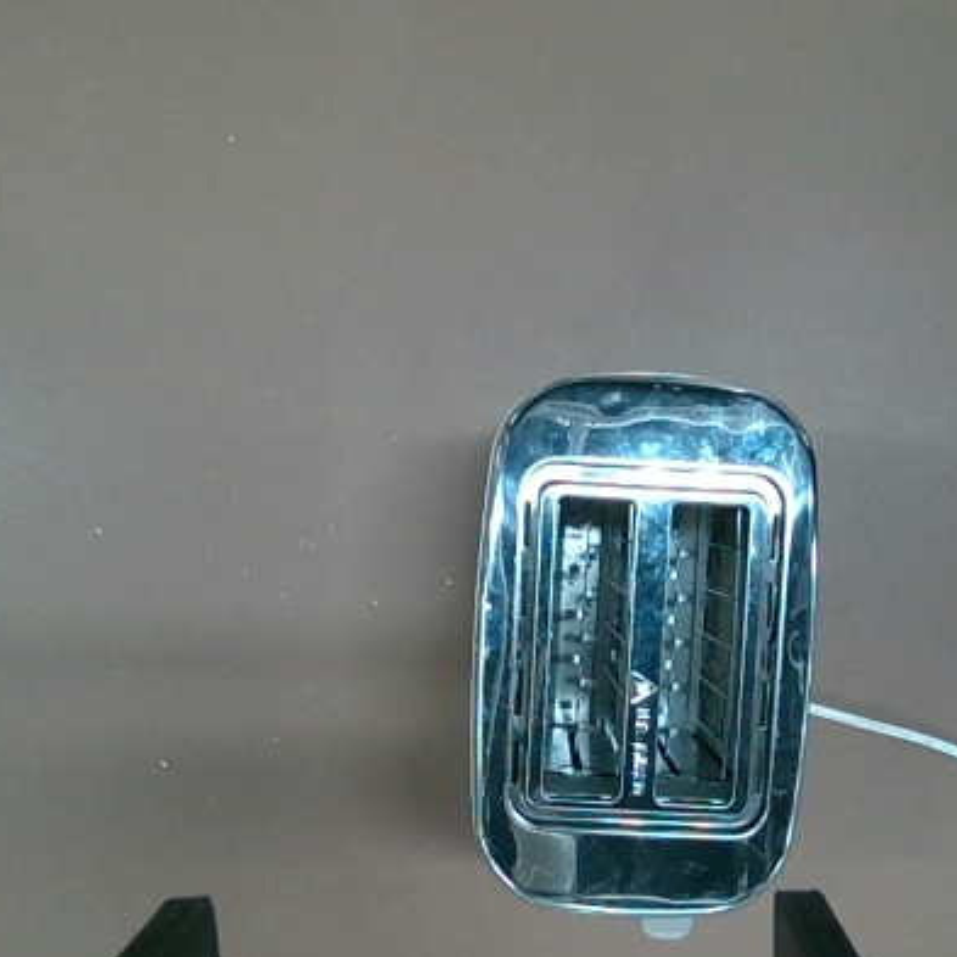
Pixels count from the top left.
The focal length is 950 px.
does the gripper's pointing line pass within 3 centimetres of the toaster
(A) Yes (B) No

B

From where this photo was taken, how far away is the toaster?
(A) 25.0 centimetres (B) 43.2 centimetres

B

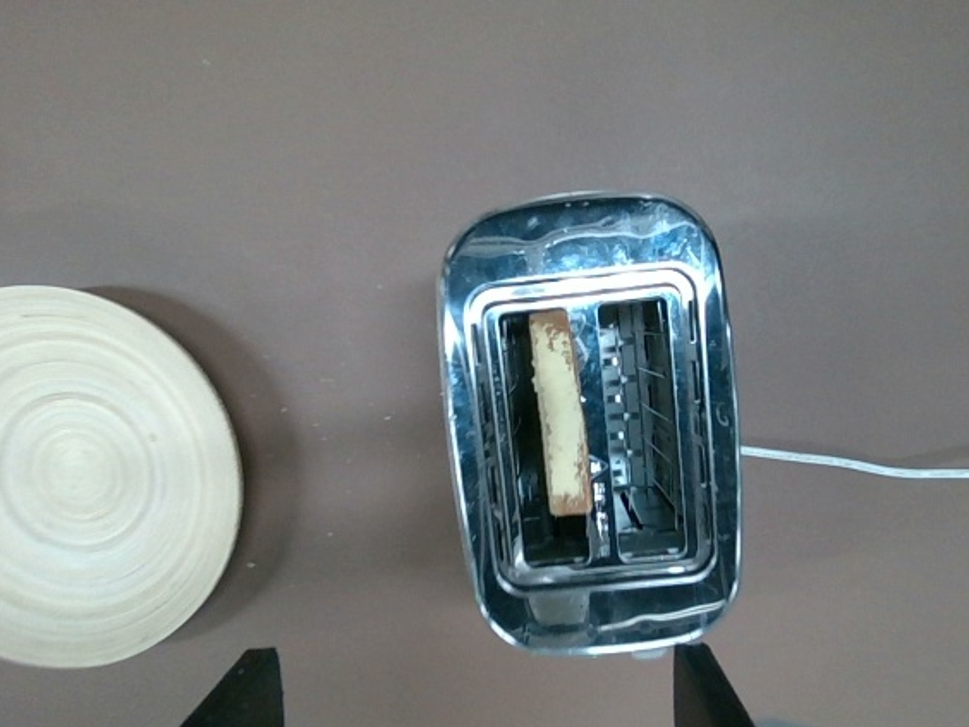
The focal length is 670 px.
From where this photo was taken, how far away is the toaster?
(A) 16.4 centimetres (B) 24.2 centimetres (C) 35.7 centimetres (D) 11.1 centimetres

C

